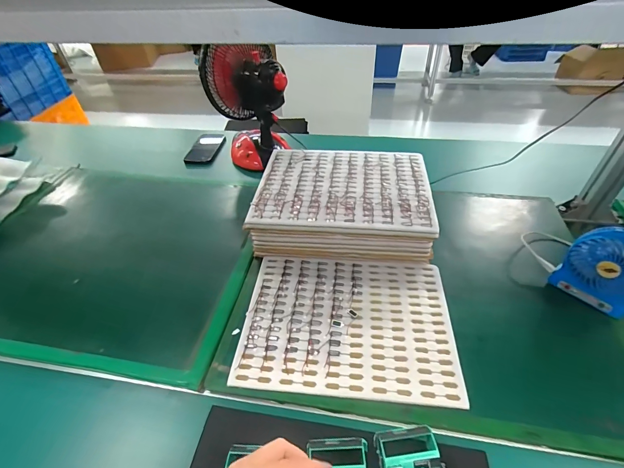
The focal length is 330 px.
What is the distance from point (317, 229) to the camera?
0.561 m

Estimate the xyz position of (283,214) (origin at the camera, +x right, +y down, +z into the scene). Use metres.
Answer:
(-0.049, -0.033, 0.552)

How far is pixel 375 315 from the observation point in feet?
1.684

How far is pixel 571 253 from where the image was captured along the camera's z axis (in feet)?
1.668

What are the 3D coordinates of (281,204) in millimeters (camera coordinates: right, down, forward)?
(-53, -52, 574)

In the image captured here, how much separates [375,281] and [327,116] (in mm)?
1143

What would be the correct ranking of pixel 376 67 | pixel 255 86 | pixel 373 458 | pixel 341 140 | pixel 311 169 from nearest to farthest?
pixel 373 458 → pixel 311 169 → pixel 255 86 → pixel 341 140 → pixel 376 67

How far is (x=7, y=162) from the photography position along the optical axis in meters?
0.716

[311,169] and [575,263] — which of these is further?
[311,169]

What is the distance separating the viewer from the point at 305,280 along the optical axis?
57.0cm

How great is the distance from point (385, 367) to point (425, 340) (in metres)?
0.073

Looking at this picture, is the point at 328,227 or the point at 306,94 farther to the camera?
the point at 306,94

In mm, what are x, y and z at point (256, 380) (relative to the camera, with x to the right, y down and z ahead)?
(-76, 203, 450)

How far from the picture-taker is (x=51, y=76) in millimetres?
1652

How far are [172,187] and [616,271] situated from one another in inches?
32.31

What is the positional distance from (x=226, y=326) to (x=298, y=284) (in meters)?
0.137

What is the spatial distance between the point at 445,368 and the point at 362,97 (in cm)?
130.8

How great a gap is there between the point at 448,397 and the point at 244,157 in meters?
0.696

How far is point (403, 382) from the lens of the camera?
441 mm

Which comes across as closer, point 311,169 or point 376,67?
point 311,169

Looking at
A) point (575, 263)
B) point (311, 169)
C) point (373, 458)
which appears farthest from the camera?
point (311, 169)

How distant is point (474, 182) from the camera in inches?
55.20

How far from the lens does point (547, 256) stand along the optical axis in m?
0.599
